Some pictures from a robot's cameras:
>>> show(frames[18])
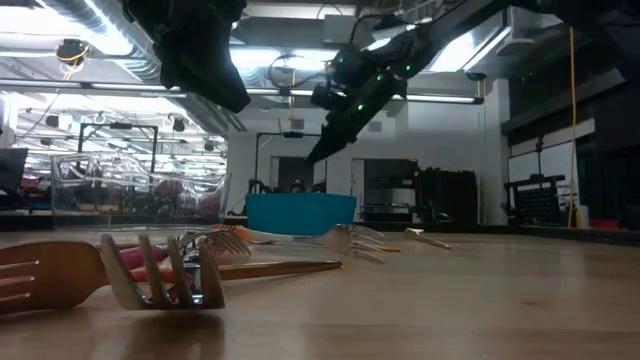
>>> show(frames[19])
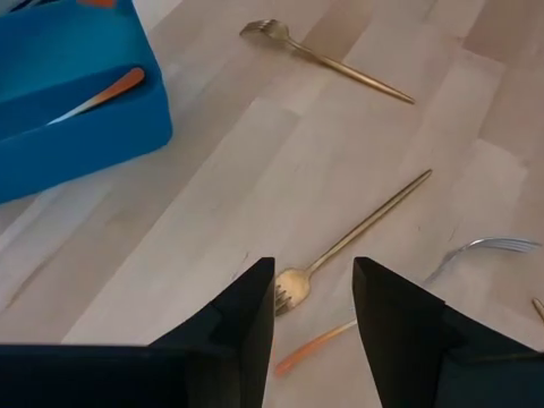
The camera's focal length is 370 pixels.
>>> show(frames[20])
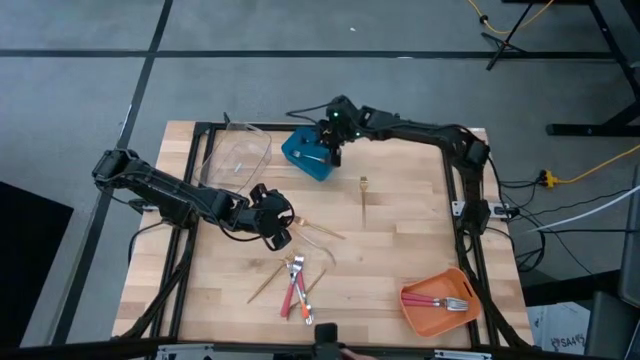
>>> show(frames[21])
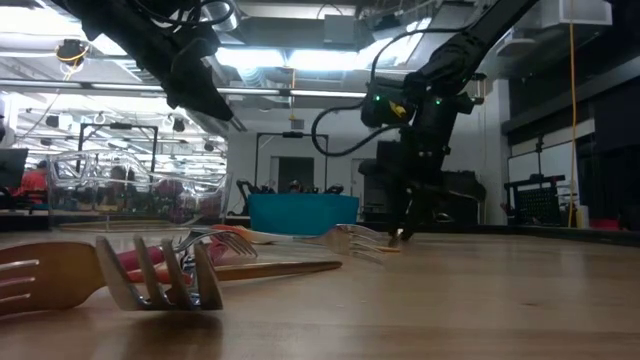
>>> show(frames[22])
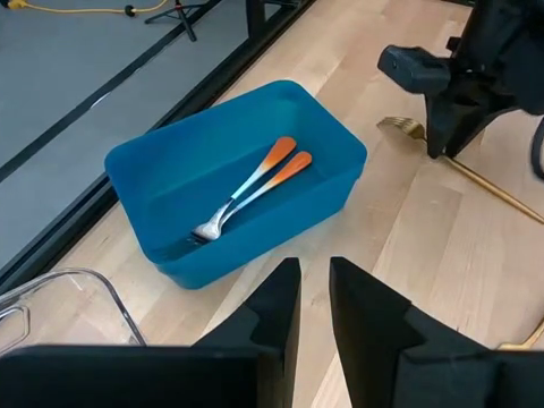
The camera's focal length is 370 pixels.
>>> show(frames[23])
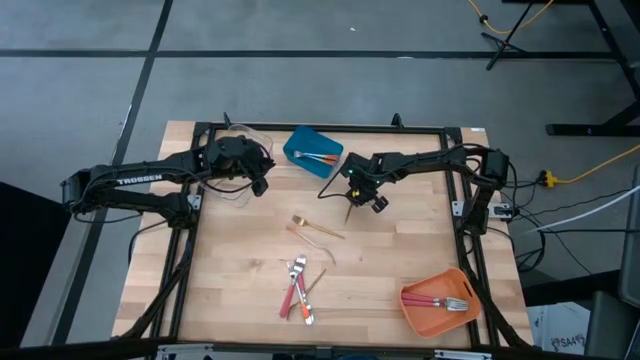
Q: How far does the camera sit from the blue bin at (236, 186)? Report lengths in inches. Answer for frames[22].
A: 14
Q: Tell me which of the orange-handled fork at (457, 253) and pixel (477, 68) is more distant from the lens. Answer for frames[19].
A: pixel (477, 68)
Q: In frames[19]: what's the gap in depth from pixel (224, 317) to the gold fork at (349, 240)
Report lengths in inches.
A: 8
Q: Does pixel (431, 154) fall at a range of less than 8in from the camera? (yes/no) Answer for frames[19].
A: No
